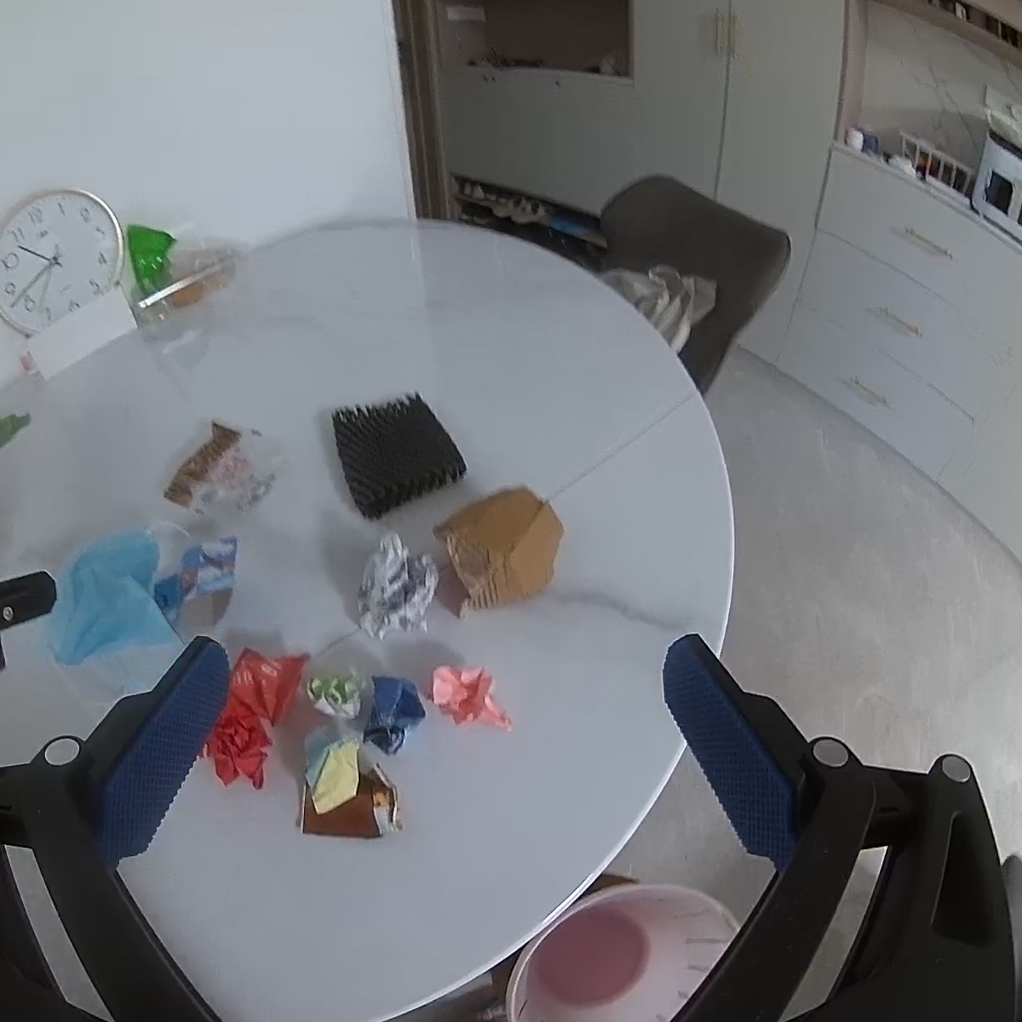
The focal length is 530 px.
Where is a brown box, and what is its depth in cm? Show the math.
Position in the image: (500, 542)
Edges: (487, 497), (522, 598)
Size in the image = sqrt((522 - 487)^2 + (598 - 497)^2) = 107 px
Physical size ≈ 7.6 cm
Depth = focal length * physical size / size in the image = 530 * 7.6 / 107 = 37.6 cm
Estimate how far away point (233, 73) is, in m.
0.637
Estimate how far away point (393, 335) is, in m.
0.628
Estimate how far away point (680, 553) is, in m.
0.393
